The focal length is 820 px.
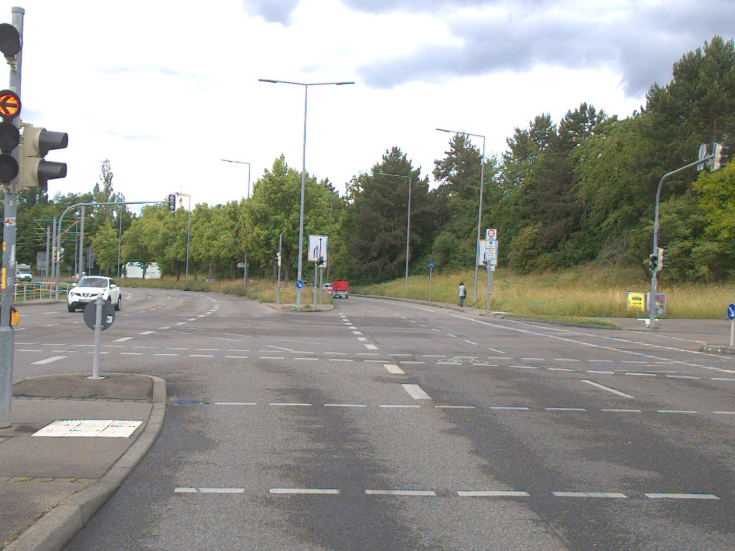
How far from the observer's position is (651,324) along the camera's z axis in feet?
112

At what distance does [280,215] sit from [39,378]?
51.0 m

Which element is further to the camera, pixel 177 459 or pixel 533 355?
pixel 533 355

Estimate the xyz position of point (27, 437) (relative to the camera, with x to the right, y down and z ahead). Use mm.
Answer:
(-3150, 1427, 7522)

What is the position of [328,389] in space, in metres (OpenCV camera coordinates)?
(-0.54, 1.52, 11.44)

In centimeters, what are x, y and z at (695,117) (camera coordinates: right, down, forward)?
(2104, -962, 5352)

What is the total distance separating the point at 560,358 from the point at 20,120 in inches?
493

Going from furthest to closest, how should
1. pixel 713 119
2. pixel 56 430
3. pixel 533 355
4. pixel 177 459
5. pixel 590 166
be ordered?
1. pixel 590 166
2. pixel 713 119
3. pixel 533 355
4. pixel 56 430
5. pixel 177 459

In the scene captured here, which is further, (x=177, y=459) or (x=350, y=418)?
(x=350, y=418)

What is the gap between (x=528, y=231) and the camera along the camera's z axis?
7187 centimetres

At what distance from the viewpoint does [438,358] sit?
16783 mm

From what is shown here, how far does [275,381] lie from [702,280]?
44788 mm

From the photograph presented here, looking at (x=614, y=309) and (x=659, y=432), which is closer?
(x=659, y=432)

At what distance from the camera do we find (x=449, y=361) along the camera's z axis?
16.3m

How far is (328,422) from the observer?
8.91m

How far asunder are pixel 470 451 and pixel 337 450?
1221 mm

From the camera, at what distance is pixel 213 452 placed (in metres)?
7.27

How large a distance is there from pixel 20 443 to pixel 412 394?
5342mm

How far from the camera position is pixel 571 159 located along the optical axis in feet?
226

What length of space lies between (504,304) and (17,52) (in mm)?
42873

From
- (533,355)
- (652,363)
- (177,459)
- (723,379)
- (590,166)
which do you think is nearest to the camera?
(177,459)

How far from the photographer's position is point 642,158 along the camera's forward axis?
55.4 m

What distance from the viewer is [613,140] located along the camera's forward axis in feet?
198
